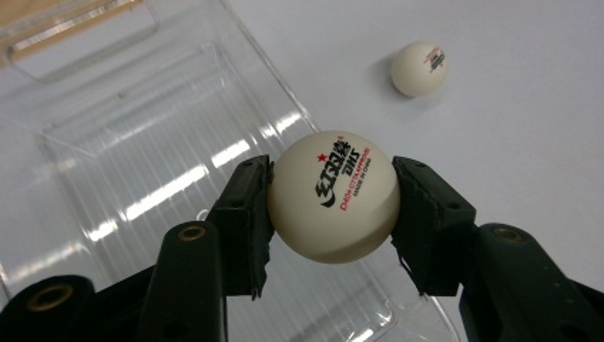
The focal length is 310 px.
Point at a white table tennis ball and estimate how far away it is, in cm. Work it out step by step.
Location: (420, 66)
Opposite edges: (401, 50), (437, 86)
Apparent span = √((437 - 401)² + (86 - 50)²) = 51 px
Actual span ≈ 3.7 cm
Distance = focal length · actual span / apparent span = 310 · 3.7 / 51 = 22.5 cm
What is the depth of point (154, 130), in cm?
22.9
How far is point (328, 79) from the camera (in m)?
0.247
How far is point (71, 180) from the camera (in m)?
0.217
